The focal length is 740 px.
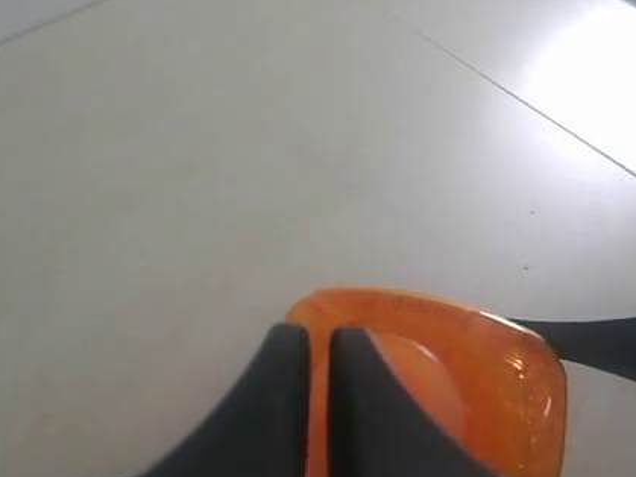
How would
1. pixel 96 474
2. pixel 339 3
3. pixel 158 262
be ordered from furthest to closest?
pixel 339 3 → pixel 158 262 → pixel 96 474

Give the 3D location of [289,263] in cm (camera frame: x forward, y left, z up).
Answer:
(47.3, 1.8, -1.6)

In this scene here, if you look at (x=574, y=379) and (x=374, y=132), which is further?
(x=374, y=132)

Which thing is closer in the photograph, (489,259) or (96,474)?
(96,474)

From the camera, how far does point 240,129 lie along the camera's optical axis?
536mm

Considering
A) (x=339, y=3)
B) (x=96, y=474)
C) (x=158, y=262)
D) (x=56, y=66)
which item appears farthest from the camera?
(x=339, y=3)

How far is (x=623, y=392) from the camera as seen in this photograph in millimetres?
482

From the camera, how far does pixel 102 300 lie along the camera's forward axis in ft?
1.369

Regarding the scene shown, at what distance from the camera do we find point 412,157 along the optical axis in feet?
1.880

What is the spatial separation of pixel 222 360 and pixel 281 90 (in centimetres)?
24.6

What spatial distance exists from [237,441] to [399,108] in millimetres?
543

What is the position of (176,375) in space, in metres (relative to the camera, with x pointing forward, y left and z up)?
(0.402, 0.075, -0.073)

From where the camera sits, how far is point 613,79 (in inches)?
29.05

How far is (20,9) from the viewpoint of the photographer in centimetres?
50.2

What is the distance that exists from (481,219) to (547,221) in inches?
2.28

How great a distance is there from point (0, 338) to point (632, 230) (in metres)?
0.462

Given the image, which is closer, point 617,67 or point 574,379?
point 574,379

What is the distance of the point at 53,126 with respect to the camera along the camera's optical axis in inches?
19.12

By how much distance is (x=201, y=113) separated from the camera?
1.757 ft

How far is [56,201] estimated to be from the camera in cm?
44.9

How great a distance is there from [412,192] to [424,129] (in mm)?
76

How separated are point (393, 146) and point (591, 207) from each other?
6.61 inches

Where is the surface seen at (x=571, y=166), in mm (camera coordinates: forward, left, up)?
(625, -213, 61)
